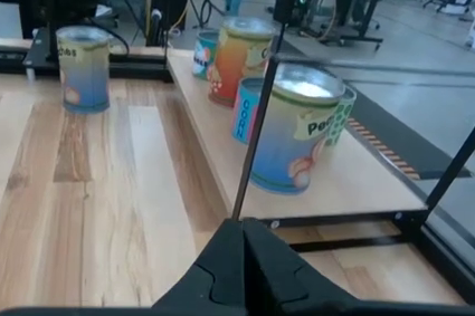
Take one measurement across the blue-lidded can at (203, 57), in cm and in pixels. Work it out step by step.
True span ≈ 7.1 cm
Edge pixels: (200, 77), (209, 30)
Span in the image = √((209 − 200)² + (77 − 30)²) = 48 px
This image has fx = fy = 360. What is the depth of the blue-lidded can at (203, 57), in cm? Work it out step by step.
Depth = focal length × true span ÷ span in the image = 360 × 7.1 ÷ 48 = 53.2 cm
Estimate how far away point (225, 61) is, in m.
0.447
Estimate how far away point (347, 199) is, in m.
0.347
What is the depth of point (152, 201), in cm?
37.5
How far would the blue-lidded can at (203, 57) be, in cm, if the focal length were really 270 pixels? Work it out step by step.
Depth = focal length × true span ÷ span in the image = 270 × 7.1 ÷ 48 = 39.9 cm
